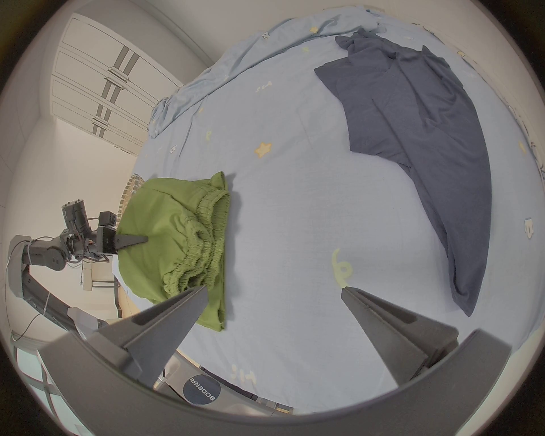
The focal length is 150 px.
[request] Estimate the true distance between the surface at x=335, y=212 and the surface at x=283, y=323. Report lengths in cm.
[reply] 15.8 cm
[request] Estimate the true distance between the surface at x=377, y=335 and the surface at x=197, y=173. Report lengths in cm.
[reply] 40.5 cm
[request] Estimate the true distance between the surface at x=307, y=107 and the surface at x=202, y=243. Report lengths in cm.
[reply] 30.2 cm
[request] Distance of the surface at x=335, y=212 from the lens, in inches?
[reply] 6.8 in
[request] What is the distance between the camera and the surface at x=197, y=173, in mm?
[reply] 332 mm
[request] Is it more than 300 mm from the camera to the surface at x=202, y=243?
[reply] No
